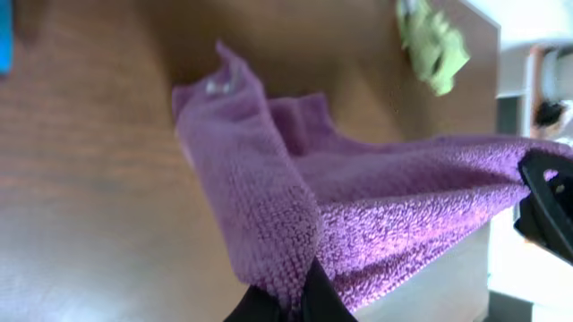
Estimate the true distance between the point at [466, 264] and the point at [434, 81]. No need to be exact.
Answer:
47cm
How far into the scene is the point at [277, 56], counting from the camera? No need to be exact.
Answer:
34cm
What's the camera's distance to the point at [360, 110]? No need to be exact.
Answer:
43cm
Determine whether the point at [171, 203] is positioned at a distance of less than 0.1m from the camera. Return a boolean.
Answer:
false
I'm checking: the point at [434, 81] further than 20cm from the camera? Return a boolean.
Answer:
true
